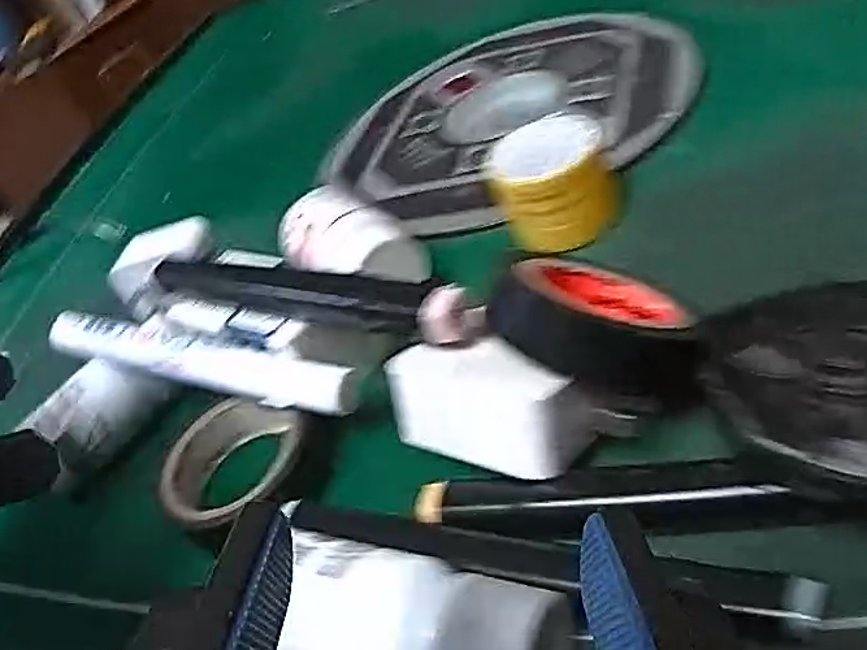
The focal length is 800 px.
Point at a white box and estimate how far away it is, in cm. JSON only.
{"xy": [488, 403], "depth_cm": 19.9}
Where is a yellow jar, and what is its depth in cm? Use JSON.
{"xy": [553, 180], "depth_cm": 26.5}
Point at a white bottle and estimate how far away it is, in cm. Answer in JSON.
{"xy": [428, 629], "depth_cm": 16.2}
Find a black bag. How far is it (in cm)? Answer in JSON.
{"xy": [831, 377], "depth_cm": 15.7}
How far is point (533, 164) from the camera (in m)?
0.272
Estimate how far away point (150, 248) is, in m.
0.330
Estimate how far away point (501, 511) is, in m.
0.199
